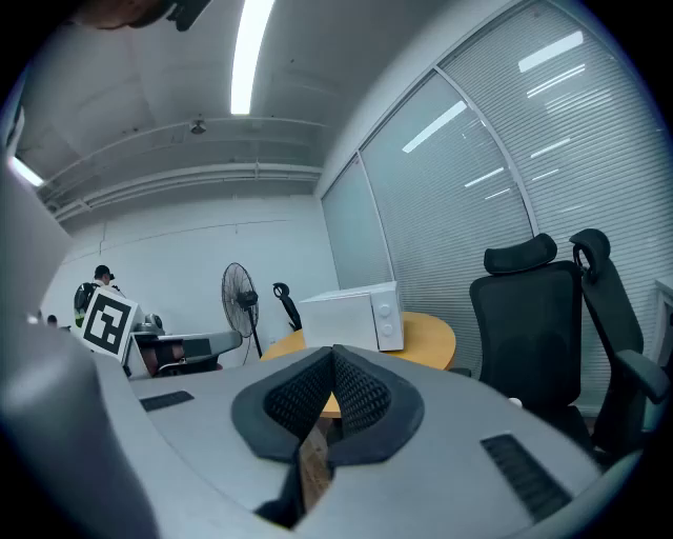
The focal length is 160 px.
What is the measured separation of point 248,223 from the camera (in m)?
2.170

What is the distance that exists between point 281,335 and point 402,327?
6.326ft

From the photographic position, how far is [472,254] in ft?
2.503

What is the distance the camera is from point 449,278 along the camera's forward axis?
0.918 meters

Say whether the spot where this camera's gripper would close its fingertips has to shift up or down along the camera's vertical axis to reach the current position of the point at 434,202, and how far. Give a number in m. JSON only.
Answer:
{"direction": "up", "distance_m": 0.472}

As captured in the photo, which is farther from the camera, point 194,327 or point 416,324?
point 194,327

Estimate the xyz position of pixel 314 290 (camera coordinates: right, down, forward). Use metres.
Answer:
(-0.269, 0.375, 2.320)

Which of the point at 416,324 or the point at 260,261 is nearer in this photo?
the point at 416,324

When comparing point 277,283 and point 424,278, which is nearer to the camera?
point 424,278

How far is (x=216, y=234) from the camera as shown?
1956 mm

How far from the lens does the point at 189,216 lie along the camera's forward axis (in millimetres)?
1818

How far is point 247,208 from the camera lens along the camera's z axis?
2.202 meters

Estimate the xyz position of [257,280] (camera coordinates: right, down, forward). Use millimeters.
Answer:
(-1047, 219, 2065)

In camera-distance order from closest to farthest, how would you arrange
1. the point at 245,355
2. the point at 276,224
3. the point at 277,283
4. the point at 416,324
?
1. the point at 416,324
2. the point at 277,283
3. the point at 245,355
4. the point at 276,224

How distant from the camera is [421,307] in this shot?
113.8 cm

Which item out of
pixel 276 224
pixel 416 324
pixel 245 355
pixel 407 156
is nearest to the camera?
pixel 416 324

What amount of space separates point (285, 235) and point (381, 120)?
1892mm

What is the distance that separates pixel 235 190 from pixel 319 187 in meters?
1.355

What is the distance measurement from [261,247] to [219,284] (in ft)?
2.541

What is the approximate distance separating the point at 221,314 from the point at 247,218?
4.635 ft

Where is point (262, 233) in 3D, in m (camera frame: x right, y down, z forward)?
(-1.048, -0.466, 2.223)

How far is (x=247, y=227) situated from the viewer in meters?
2.153

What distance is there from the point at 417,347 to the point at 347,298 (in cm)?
34.1

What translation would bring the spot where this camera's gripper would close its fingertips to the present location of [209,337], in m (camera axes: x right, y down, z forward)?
(-0.118, 0.021, 0.023)

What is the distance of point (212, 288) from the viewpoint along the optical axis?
1814 mm

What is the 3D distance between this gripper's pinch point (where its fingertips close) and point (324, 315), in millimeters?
562

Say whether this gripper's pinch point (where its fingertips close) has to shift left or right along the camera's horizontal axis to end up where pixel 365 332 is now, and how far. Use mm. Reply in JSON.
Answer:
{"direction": "right", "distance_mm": 130}
